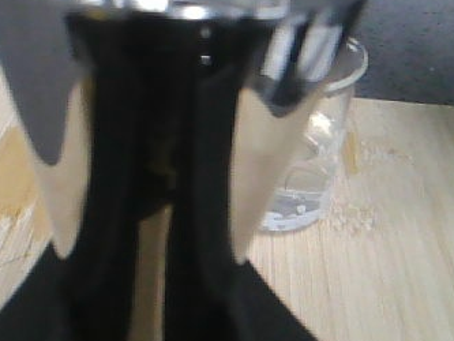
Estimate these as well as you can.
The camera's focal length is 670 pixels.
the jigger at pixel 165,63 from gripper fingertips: 68 millimeters
